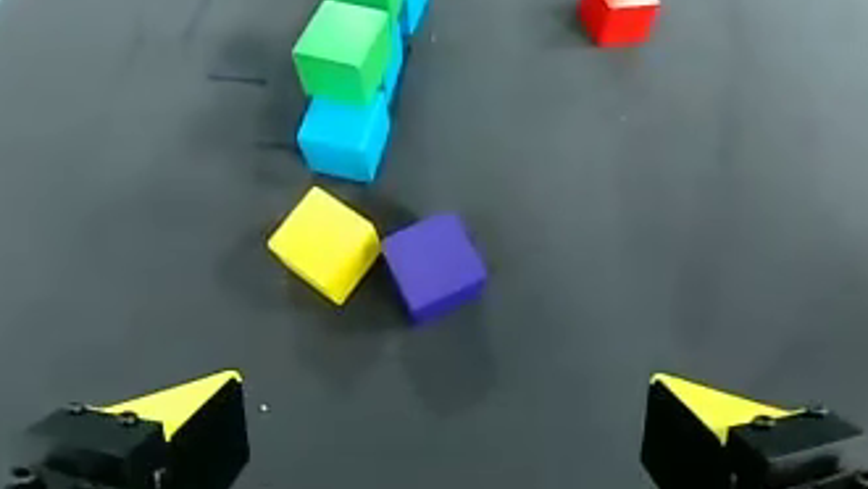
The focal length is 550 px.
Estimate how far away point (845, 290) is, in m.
0.217
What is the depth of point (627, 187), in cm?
24.4
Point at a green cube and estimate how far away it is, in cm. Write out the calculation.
Pixel: (345, 43)
Edge pixels: (332, 97), (351, 7)
Size in pixels = √((351 − 332)² + (97 − 7)²) = 92 px
Real size ≈ 3.7 cm
Distance from the camera = focal length × real size ÷ size in pixels = 550 × 3.7 ÷ 92 = 22.1 cm
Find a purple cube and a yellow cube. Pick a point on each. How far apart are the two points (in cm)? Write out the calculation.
Purple cube: pixel (437, 272), depth ≈ 19.8 cm
Yellow cube: pixel (327, 245), depth ≈ 20.2 cm
Difference across the image ≈ 4.2 cm
Depth difference = 20.2 − 19.8 = 0.4 cm
Total distance = √(difference across the image² + depth difference²) = √(4.2² + 0.4²) = 4.2 cm
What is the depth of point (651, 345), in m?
0.211
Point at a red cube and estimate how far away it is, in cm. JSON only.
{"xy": [619, 3], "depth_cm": 25.5}
